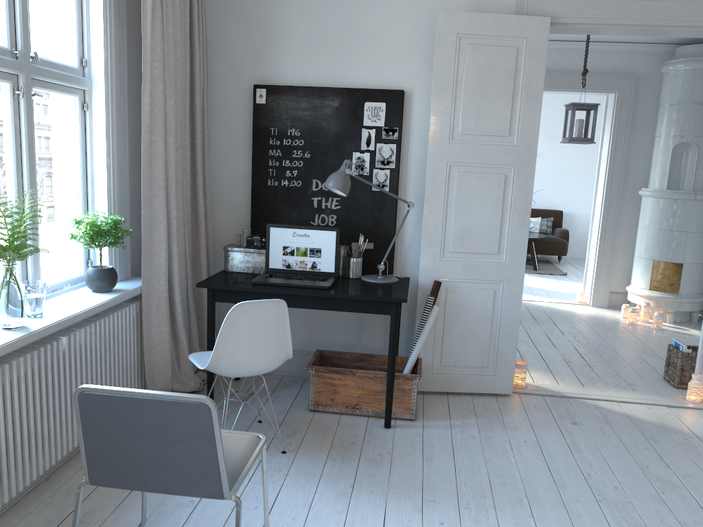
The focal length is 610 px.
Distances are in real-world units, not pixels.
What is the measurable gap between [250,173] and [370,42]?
44.1 inches

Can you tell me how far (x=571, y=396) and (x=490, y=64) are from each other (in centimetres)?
218

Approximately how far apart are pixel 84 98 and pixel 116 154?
31cm

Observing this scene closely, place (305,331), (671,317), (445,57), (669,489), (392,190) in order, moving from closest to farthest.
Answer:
(669,489)
(445,57)
(392,190)
(305,331)
(671,317)

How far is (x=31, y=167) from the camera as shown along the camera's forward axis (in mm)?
2673

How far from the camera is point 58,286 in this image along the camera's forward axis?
9.78 ft

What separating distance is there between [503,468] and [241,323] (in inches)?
58.2

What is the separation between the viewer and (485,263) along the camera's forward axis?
12.5ft

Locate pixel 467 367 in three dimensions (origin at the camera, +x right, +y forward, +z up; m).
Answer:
(0.75, 3.94, -0.60)

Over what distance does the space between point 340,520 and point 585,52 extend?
422 cm

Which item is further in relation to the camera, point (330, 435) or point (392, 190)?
point (392, 190)

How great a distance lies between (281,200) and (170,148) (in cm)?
86

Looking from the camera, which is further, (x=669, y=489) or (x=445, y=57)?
(x=445, y=57)

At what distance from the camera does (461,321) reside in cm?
387

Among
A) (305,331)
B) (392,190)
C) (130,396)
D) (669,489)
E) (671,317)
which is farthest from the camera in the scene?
(671,317)

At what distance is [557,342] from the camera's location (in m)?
5.33

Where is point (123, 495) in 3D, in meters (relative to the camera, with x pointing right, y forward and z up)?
(-0.98, 2.62, -0.95)

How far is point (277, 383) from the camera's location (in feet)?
13.1

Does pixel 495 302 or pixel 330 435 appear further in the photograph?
pixel 495 302

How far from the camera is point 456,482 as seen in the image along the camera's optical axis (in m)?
2.87

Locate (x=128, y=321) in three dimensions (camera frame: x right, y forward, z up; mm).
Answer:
(-1181, 3217, -248)

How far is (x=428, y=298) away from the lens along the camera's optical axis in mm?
3693

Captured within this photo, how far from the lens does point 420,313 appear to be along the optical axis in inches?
151
